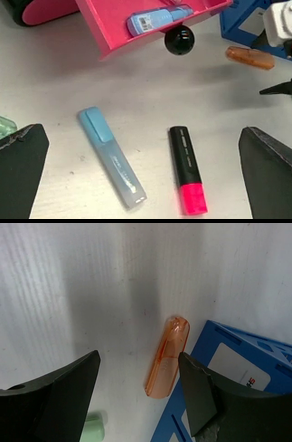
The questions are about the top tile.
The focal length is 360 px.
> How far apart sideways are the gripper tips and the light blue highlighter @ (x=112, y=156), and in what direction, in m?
0.04 m left
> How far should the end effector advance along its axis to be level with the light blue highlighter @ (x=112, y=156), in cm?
11 cm
